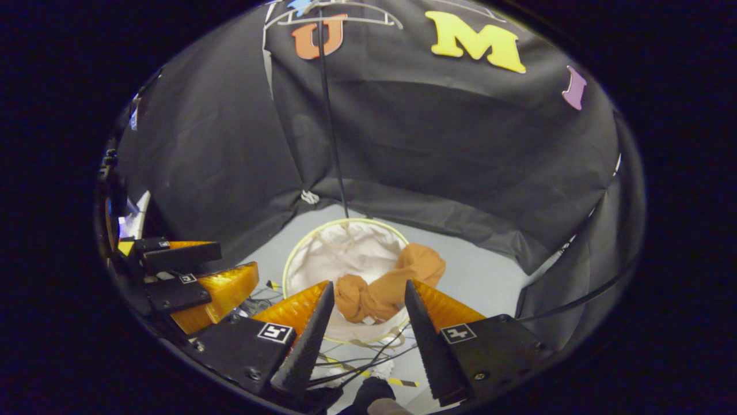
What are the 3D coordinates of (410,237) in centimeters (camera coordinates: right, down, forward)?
(24.4, 17.1, 108.9)

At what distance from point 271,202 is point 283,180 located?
0.575 ft

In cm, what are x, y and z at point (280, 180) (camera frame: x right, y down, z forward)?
(-49.2, -20.0, 91.9)

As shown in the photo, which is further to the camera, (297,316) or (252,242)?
(252,242)

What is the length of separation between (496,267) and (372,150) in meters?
0.997

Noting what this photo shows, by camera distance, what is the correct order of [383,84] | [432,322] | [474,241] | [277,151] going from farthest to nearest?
[474,241] > [277,151] > [383,84] > [432,322]

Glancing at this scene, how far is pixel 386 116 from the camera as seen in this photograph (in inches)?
25.50

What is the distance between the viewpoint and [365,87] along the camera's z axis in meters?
0.563

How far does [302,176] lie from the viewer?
1.000 meters

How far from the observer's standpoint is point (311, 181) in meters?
1.026

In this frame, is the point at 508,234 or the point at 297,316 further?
the point at 508,234

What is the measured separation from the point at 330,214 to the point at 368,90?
2.631 feet

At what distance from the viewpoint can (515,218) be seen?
2.470 ft

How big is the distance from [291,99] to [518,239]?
146.9 centimetres

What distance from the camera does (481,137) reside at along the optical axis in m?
0.559

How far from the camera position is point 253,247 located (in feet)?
3.463

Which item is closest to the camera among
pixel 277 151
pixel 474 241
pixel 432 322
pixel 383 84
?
pixel 432 322

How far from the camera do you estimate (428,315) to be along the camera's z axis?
9.4cm

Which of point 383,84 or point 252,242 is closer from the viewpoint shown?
point 383,84

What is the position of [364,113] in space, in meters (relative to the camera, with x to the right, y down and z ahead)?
(-0.021, -0.464, 0.666)

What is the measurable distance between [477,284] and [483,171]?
658 mm

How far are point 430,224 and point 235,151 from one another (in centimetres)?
118.4

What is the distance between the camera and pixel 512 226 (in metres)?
0.807
